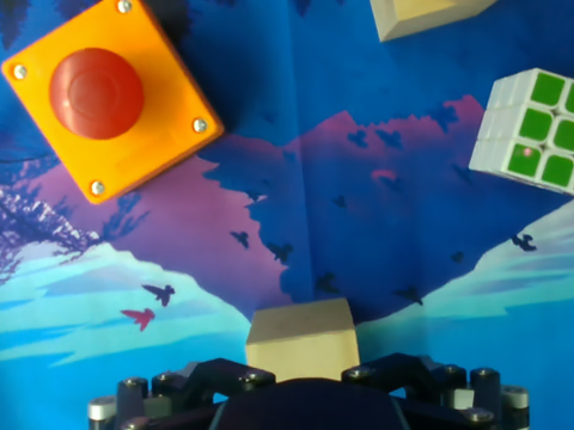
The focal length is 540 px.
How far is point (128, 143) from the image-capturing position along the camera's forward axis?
0.870 feet

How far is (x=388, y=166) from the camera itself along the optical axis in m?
0.329

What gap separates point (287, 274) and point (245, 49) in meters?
0.138

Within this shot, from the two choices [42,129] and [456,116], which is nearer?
[42,129]

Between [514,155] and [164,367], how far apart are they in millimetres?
243

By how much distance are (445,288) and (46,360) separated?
252 millimetres

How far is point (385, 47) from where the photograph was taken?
320 mm

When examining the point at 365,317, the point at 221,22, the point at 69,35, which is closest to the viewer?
the point at 69,35

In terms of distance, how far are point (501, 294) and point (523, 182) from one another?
8.0 cm

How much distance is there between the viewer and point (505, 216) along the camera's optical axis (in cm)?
33.2

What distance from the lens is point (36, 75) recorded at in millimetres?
262

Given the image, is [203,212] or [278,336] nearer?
[278,336]

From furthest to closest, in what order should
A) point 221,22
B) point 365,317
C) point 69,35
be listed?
point 365,317 > point 221,22 > point 69,35

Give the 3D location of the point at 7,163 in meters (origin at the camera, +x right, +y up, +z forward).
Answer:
(-0.164, 0.031, 0.329)

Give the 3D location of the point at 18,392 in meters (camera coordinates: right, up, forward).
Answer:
(-0.166, -0.110, 0.347)

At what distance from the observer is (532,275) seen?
13.25 inches

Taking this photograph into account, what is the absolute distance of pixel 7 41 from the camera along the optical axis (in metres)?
0.320

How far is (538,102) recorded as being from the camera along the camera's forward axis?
0.269m

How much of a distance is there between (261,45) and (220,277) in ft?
0.467

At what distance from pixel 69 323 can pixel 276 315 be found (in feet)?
0.421

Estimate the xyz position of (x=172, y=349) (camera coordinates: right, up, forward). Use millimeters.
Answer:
(-71, -84, 344)

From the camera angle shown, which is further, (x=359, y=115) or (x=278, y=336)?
(x=359, y=115)

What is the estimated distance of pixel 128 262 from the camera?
0.337 metres
